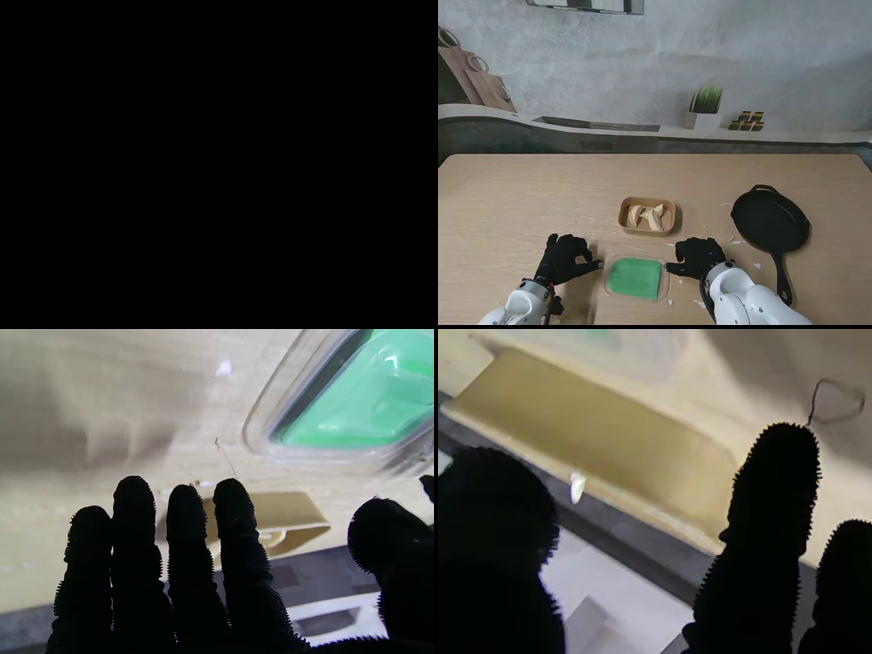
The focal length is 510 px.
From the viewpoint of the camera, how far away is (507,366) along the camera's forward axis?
0.950 ft

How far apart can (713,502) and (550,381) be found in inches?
4.04

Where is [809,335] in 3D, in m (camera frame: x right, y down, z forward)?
(0.033, -0.034, 0.107)

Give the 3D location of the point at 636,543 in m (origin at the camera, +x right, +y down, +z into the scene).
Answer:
(-0.019, 0.062, 0.624)

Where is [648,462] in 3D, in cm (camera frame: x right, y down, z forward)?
(-0.2, -1.4, 24.8)

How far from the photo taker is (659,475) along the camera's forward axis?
0.246 metres

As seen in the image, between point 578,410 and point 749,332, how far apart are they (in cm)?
15.7

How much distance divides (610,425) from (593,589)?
0.381m

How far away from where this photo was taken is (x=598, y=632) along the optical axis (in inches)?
22.95

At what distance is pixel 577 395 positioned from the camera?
26.8cm

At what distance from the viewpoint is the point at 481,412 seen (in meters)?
0.286

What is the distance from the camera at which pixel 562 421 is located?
0.267m

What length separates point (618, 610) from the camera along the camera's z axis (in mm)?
586

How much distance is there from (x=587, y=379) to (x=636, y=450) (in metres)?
0.039

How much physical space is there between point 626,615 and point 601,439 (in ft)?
1.185

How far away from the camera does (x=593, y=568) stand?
621 millimetres

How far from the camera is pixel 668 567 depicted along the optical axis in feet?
1.951
